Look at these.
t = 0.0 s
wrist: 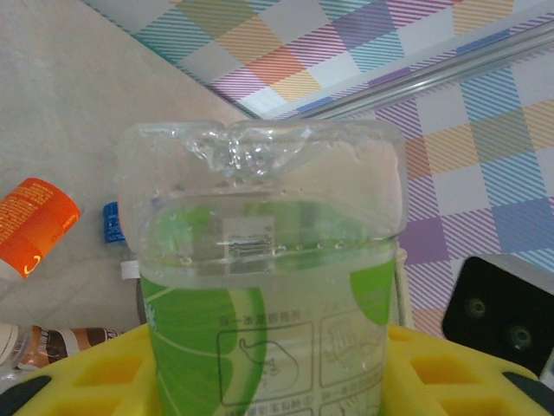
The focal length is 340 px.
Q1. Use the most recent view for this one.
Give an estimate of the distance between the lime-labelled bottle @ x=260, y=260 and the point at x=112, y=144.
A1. I get 44.8 centimeters.

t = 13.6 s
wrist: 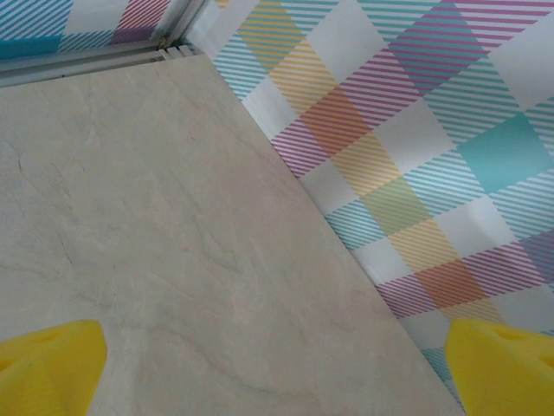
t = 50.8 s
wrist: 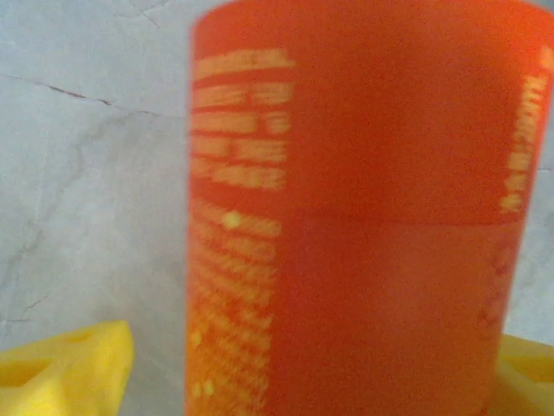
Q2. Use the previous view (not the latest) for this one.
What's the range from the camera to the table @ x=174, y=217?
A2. 42.9 centimeters, roughly.

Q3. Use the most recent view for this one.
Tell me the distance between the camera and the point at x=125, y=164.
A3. About 9.9 centimeters from the camera.

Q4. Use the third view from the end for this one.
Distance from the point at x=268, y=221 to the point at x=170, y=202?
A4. roughly 1.9 centimeters

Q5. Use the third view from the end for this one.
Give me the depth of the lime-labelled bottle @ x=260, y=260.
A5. The lime-labelled bottle @ x=260, y=260 sits about 6.0 centimeters away.

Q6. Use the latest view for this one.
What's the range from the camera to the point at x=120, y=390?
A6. It's about 8.7 centimeters away.

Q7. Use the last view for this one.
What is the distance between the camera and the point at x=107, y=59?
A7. Approximately 9.8 centimeters.

